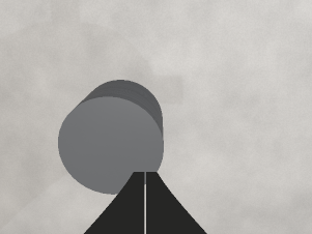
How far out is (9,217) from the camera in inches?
8.31

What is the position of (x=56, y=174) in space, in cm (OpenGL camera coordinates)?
(-7.2, -4.2, -19.9)

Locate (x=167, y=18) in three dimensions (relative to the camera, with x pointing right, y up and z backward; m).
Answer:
(0.007, 0.058, -0.167)

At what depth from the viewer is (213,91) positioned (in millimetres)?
180

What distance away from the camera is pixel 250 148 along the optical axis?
0.628 ft

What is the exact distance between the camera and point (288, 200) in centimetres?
20.3

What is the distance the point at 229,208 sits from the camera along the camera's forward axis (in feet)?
0.676

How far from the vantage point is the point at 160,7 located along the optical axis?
0.542 feet

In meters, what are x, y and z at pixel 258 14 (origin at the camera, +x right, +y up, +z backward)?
(0.059, 0.060, -0.166)

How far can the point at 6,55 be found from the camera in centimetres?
17.4

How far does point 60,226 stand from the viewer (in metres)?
0.213

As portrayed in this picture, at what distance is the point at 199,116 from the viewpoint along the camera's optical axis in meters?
0.185
